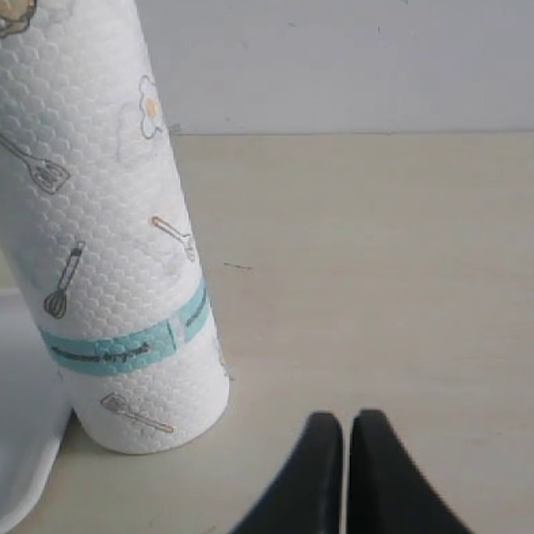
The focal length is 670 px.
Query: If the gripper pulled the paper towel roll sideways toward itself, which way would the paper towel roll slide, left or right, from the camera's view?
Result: right
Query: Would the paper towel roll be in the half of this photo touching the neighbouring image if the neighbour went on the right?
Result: no
